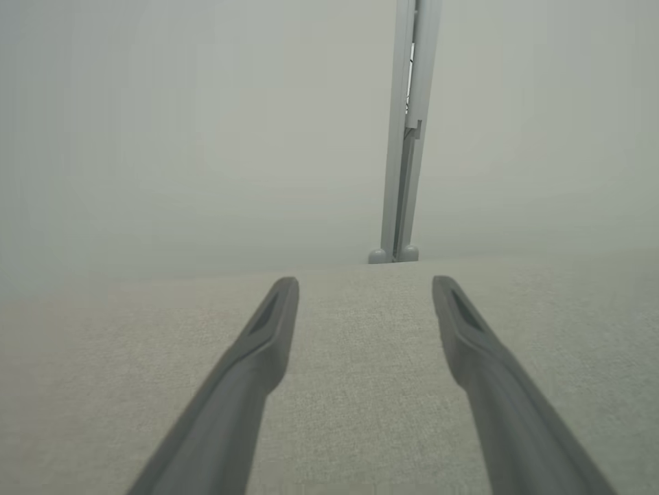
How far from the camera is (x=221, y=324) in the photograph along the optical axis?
291 mm

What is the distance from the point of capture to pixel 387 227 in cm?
70.0

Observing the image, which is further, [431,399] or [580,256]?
[580,256]

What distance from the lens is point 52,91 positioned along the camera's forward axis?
0.53 metres

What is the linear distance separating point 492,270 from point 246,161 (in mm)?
446

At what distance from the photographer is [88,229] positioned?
0.63 meters

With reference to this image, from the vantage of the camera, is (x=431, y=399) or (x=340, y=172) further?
(x=340, y=172)

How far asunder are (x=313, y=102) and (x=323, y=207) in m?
0.19

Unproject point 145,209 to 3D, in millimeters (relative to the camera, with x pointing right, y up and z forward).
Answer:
(-315, 65, 624)

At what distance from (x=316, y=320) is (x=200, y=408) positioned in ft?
0.76

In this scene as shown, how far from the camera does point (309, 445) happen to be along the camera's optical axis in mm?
185

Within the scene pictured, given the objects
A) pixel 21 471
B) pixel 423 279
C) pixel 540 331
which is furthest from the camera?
pixel 423 279

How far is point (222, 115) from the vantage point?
0.58 meters

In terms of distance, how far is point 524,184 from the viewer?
2.262 ft

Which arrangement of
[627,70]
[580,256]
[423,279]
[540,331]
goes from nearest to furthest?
1. [540,331]
2. [423,279]
3. [580,256]
4. [627,70]

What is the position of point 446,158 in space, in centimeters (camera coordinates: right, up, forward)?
(23.5, 17.8, 65.6)

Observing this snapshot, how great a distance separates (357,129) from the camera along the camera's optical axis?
0.61 m

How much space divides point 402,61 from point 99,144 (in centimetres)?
51.1

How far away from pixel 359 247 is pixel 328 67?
0.33 m

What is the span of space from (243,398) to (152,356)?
0.23 m

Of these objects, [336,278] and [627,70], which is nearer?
[336,278]

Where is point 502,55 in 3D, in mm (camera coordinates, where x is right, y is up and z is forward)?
(313, 350, 584)

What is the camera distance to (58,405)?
22.0 centimetres
